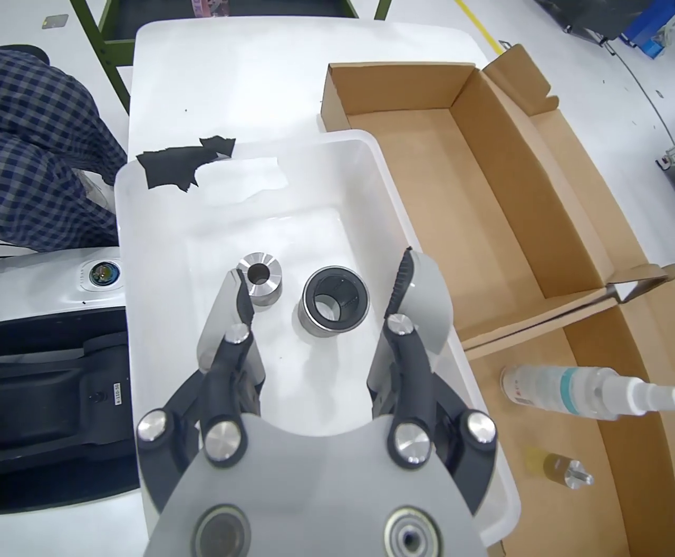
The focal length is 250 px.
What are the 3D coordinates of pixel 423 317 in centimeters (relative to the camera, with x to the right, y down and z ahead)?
(3.7, 1.9, 9.4)

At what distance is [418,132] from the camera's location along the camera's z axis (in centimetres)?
35.0

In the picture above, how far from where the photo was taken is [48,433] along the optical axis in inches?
16.46

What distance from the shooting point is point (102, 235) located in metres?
0.514

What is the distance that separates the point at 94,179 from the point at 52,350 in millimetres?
607

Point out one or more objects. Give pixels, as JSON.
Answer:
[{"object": "clear bin", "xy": [391, 197]}]

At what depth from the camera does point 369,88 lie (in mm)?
313

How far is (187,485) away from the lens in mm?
50

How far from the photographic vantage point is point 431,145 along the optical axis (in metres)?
0.345

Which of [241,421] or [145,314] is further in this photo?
[145,314]

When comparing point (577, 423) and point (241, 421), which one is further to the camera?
point (577, 423)

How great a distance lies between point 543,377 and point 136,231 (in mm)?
352

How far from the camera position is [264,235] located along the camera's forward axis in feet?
0.904

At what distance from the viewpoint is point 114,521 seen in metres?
0.347

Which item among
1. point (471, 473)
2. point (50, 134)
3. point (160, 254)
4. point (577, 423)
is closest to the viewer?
point (471, 473)

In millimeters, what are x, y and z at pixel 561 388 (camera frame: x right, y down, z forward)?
(195, 100, 190)

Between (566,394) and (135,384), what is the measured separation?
306 millimetres

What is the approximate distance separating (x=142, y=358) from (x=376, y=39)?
553mm
